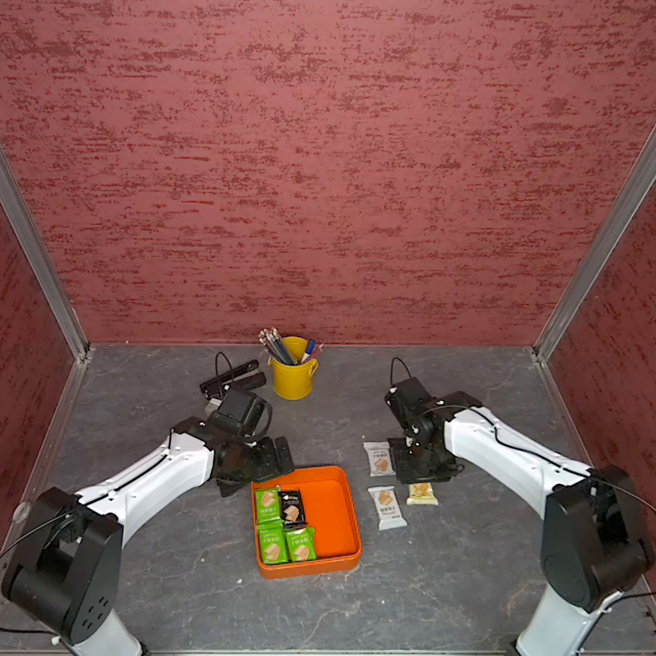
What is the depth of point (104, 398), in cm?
113.3
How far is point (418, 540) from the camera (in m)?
0.922
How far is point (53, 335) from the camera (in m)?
1.162
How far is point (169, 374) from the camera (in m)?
1.184
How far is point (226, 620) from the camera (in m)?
0.825
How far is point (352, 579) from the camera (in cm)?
87.1
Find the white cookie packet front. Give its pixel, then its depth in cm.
(384, 504), 94.8 cm
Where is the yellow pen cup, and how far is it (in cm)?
(292, 382), 110.6 cm
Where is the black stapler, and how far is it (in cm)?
(247, 376), 114.6 cm
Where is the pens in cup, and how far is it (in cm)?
(272, 342), 101.8 cm
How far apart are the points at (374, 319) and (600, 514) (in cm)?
75.5
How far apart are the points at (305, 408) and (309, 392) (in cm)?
4.8
